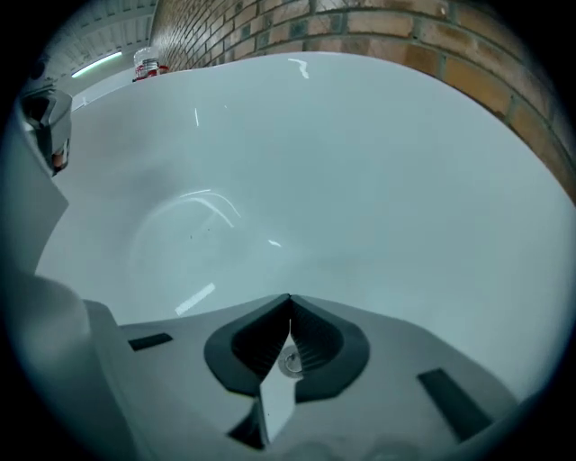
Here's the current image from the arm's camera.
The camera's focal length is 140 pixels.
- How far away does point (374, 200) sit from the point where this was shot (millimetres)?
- That's 185 millimetres.
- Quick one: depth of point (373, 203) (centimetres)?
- Its depth is about 18.7 centimetres.
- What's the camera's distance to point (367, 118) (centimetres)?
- 13.9 centimetres from the camera.
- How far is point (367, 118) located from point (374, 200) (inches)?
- Roughly 4.7 inches in a straight line.
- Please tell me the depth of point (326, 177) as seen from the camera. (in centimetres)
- The depth is 22.8 centimetres.
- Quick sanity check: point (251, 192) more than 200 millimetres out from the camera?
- Yes.
